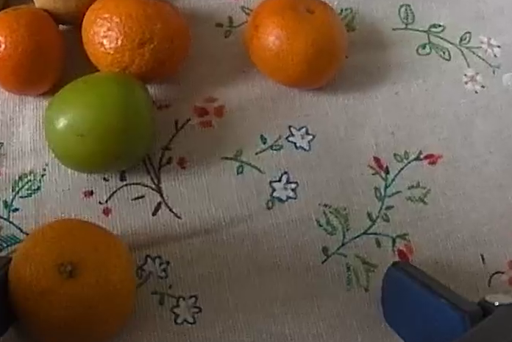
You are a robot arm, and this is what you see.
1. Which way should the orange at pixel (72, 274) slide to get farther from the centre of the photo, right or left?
left
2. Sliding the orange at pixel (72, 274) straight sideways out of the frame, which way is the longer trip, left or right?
right
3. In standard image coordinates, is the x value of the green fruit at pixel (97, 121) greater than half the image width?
no
